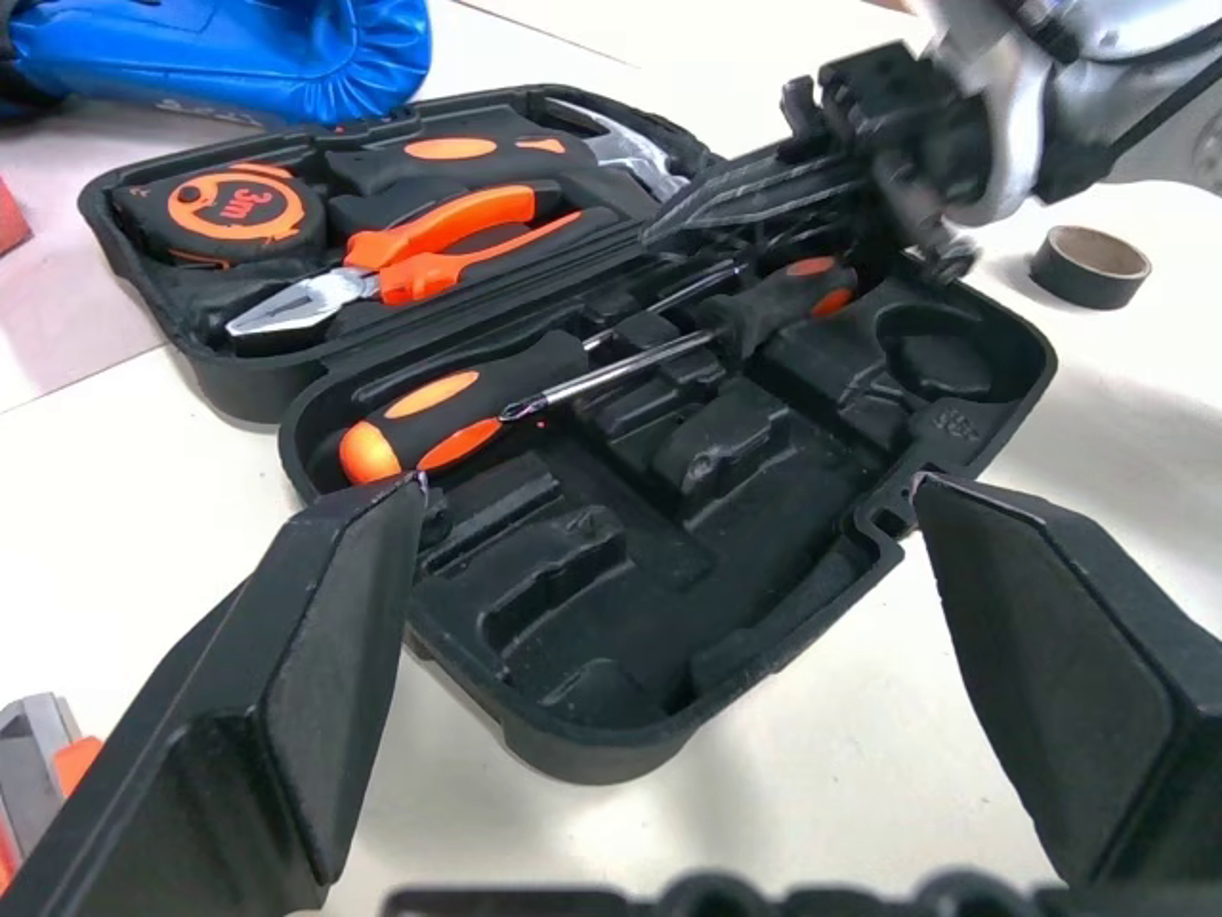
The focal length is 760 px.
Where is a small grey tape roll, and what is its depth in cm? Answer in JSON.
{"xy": [1083, 266], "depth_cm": 32.7}
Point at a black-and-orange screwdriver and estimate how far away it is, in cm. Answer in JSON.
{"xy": [447, 419], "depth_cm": 20.0}
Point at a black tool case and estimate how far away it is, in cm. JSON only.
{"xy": [655, 543], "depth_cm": 19.8}
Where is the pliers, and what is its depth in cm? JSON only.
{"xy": [401, 266], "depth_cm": 23.6}
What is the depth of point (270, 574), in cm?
7.0
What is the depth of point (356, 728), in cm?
7.6
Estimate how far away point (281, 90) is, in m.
0.31
